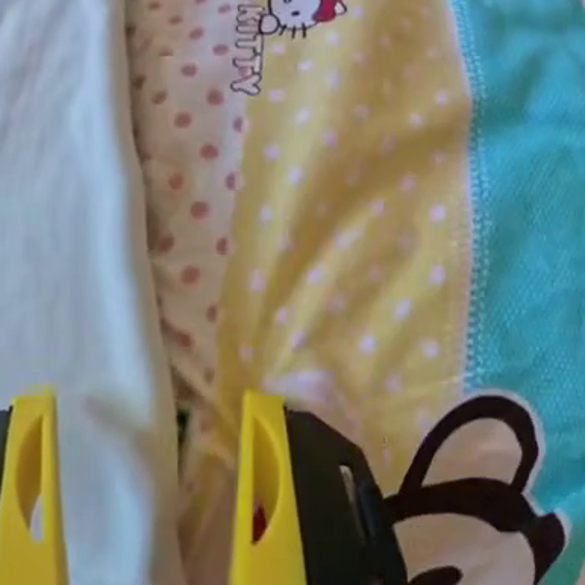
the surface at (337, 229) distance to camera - 17.5 centimeters.
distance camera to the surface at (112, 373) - 15.3 centimeters.
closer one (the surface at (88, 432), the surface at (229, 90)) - The surface at (88, 432).
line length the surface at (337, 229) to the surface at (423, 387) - 6.8 centimeters.
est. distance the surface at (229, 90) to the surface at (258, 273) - 8.9 centimeters.
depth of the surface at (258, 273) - 17.0 centimeters.
